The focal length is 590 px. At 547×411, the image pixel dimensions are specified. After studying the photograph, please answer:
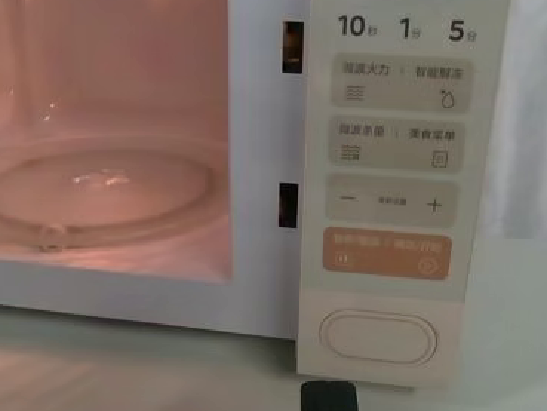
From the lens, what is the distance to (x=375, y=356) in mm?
293

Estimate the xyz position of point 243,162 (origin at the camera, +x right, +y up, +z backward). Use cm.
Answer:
(-1.3, 2.0, -26.8)

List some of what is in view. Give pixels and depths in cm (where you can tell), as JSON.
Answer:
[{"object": "glass turntable", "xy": [92, 184]}, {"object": "orange key", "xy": [387, 254], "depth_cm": 27.0}, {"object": "button", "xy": [378, 337], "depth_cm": 28.8}]

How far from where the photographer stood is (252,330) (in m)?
0.320

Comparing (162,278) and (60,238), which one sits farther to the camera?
(60,238)

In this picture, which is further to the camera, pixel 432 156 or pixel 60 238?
pixel 60 238

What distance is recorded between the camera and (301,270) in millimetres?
281

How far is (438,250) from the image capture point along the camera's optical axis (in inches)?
10.44

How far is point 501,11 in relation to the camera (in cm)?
22.3

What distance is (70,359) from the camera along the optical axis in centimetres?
33.3

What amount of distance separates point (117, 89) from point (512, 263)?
40.1cm

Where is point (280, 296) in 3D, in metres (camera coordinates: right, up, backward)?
(0.004, -0.046, -0.301)

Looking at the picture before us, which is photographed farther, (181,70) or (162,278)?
(181,70)

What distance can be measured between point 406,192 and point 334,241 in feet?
0.135

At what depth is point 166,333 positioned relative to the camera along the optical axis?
0.357 meters

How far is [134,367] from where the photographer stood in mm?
329

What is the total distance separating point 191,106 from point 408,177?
0.362m

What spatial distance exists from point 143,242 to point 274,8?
189 mm
